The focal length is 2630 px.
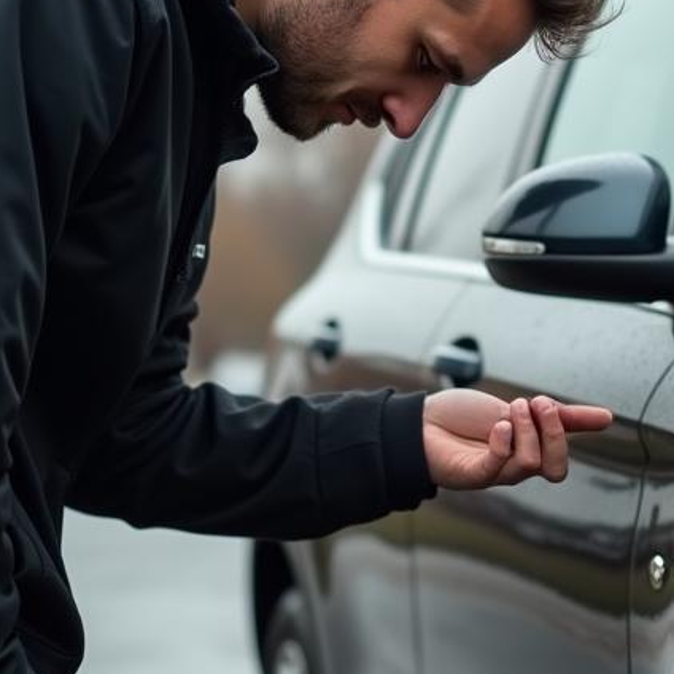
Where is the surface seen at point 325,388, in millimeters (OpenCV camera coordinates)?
(-20, 89, 4562)

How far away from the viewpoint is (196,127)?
8.07 feet

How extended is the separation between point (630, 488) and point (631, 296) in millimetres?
246

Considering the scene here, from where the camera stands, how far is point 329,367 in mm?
4643

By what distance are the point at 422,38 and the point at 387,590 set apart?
173 cm

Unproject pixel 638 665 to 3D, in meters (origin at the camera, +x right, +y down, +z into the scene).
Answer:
(0.33, 0.36, 2.85)

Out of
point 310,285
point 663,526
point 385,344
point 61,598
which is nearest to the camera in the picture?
point 61,598

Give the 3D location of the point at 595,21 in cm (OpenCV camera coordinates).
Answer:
(26, -32, 264)

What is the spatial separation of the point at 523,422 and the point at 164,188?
2.05ft

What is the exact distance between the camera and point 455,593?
3.67 metres

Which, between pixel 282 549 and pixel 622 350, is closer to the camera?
pixel 622 350

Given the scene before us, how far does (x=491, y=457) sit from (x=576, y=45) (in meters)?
0.45

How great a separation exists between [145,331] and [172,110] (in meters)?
0.21

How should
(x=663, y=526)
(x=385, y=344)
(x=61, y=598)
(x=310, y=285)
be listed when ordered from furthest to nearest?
(x=310, y=285) > (x=385, y=344) > (x=663, y=526) > (x=61, y=598)

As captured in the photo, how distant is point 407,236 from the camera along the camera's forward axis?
15.5 feet

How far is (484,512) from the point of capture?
3543mm

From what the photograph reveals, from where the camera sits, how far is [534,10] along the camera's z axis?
2.54 metres

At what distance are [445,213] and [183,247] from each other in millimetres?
1947

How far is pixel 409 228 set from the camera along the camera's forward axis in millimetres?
4730

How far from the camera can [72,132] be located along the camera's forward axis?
210cm

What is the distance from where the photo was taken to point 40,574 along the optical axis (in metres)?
2.33

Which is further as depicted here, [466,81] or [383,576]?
[383,576]

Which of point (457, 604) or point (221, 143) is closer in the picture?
point (221, 143)
